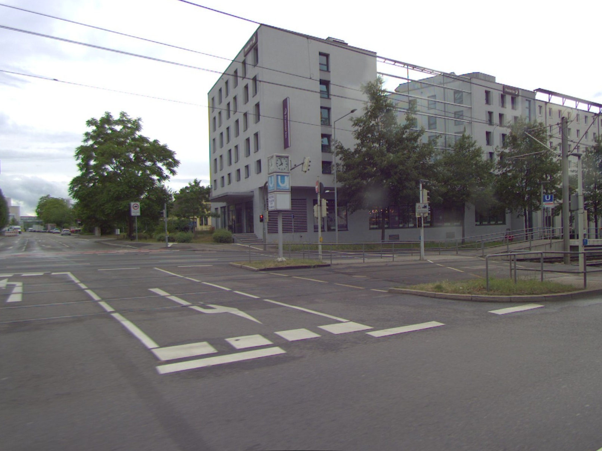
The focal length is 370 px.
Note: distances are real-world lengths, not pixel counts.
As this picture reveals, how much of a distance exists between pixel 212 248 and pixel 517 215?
167 ft

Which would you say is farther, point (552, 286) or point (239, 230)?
point (239, 230)

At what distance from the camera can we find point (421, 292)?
8683mm

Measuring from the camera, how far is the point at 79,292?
8886mm

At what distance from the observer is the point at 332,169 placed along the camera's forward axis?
40779mm

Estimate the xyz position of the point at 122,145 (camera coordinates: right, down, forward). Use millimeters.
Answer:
(-19655, -8493, 40933)

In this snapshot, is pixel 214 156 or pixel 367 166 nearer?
pixel 367 166

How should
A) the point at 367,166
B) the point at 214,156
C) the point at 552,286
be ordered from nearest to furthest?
the point at 552,286, the point at 367,166, the point at 214,156

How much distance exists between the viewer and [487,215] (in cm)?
5678

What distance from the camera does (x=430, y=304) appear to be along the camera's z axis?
7.52 meters

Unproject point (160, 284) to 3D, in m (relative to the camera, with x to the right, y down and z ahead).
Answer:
(-3.89, 1.57, 10.25)

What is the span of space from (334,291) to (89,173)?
40.7 m

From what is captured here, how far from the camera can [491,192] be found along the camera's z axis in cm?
4899

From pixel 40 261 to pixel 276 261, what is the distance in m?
10.9

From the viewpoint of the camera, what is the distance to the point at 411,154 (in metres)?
32.1

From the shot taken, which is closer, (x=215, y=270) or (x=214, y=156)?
(x=215, y=270)

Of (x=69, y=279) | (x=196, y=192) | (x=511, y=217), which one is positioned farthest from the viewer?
(x=511, y=217)

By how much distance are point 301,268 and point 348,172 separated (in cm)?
2202

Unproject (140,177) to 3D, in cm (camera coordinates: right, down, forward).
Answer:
(-1703, -486, 3950)

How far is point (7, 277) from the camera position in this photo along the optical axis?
38.7 ft

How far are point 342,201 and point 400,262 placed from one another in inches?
818

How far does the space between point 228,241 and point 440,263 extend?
22089mm

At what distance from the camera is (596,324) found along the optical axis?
233 inches
